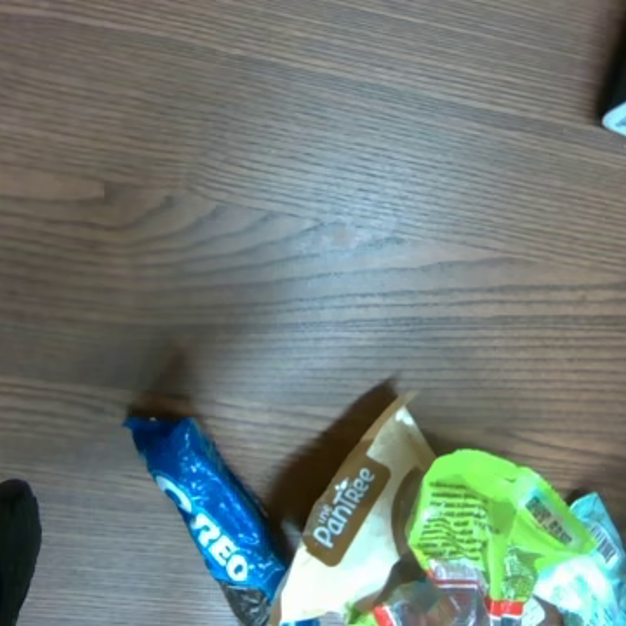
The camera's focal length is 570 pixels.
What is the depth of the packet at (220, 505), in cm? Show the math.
Actual size ~ 3.8 cm
Edge pixels: (188, 525), (246, 490)
Apparent size = sqrt((246 - 188)**2 + (525 - 490)**2) = 68 px
Distance = focal length * actual size / apparent size = 570 * 3.8 / 68 = 31.9 cm
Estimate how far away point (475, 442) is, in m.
0.40
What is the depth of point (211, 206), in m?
0.35
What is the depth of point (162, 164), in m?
0.34
